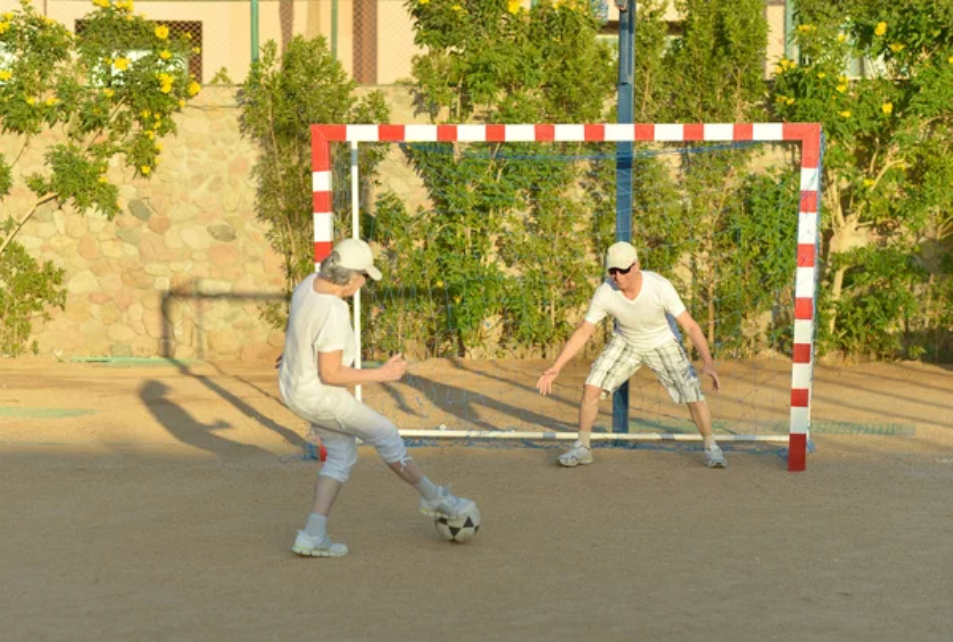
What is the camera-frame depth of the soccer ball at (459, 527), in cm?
1131.1
